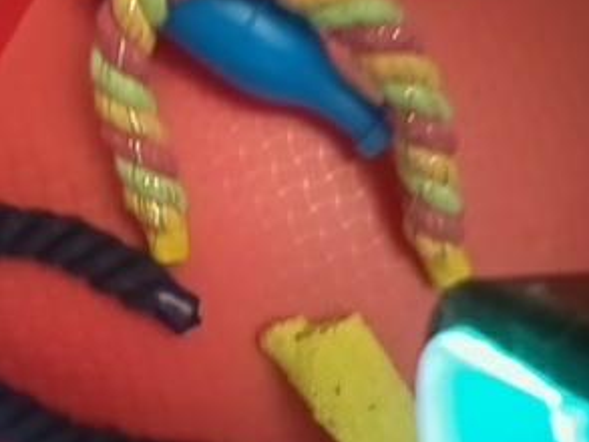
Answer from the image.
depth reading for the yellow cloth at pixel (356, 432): 20 centimeters
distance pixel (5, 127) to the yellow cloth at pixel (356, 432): 14 centimeters
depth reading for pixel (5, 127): 20 centimeters
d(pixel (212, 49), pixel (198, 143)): 3 centimeters
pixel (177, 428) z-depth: 21 centimeters
